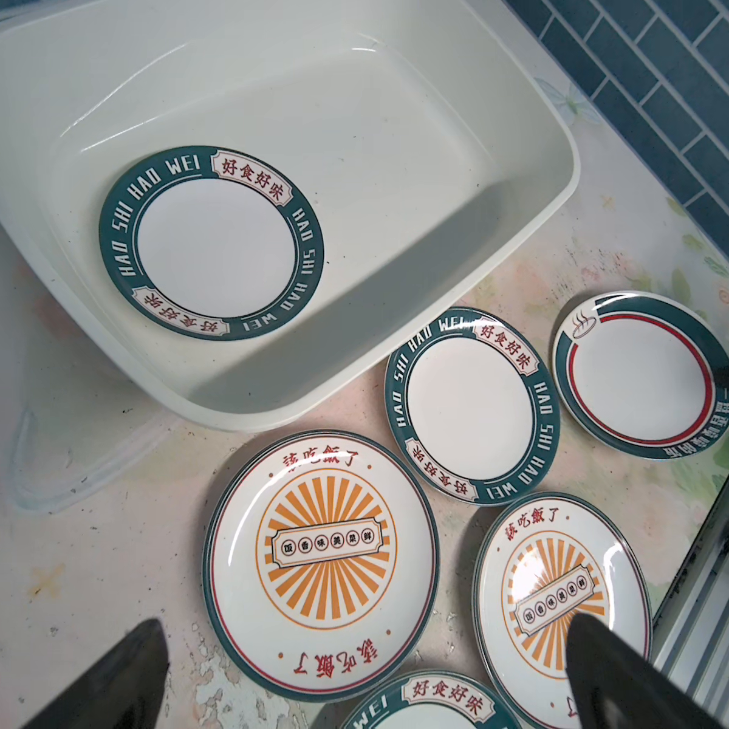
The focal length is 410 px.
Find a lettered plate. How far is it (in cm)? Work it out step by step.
Position in the image: (321, 557)
Opposite edges: (203, 566), (438, 566)
Size in pixels = 438 − 203 = 235 px
Physical size ≈ 17.9 cm
Distance from the camera = focal length × physical size / size in pixels = 410 × 17.9 / 235 = 31.2 cm
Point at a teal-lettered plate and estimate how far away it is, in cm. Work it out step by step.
Position in the image: (637, 355)
Opposite edges: (622, 292), (666, 458)
Size in pixels = √((666 − 622)² + (458 − 292)²) = 172 px
Physical size ≈ 18.2 cm
Distance from the camera = focal length × physical size / size in pixels = 410 × 18.2 / 172 = 43.4 cm
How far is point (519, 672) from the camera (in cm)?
34.0
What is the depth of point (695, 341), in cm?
48.4
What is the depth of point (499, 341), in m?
0.409
